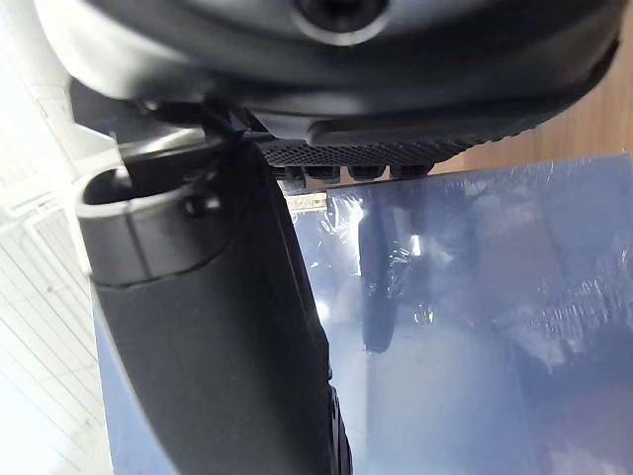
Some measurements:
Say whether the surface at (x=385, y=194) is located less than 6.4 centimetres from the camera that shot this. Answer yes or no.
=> no
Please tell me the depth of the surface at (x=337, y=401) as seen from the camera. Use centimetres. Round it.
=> 10
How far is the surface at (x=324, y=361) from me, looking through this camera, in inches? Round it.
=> 3
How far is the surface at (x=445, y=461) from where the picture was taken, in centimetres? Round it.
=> 14
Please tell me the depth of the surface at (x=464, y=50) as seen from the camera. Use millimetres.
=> 40
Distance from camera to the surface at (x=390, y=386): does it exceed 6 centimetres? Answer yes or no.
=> yes
